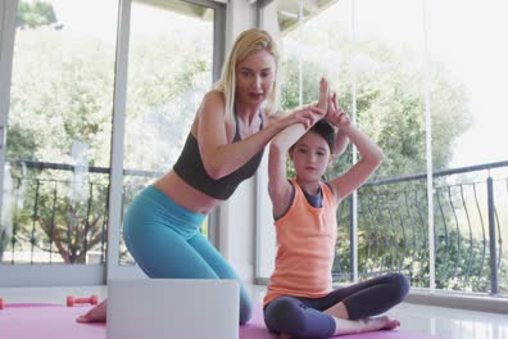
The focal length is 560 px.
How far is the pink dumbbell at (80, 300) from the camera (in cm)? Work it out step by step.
Endpoints: (66, 301), (98, 300)
True size ≈ 13.7 cm
Apparent size = √((98 − 66)² + (301 − 300)²) = 32 px
Distance = focal length × true size ÷ apparent size = 560 × 13.7 ÷ 32 = 239.8 cm
